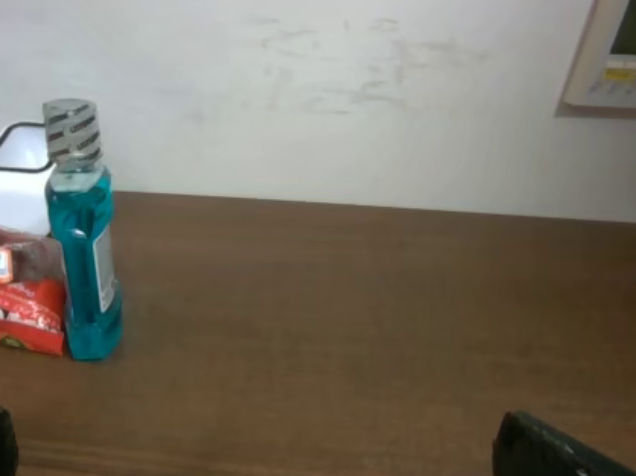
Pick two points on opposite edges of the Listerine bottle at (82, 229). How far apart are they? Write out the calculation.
Physical size ~ 17.6 cm
Endpoints: (70, 100), (94, 357)
Size in the image = sqrt((94 - 70)**2 + (357 - 100)**2) = 258 px
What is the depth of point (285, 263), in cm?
49.7
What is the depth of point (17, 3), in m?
0.535
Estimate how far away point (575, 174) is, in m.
0.610
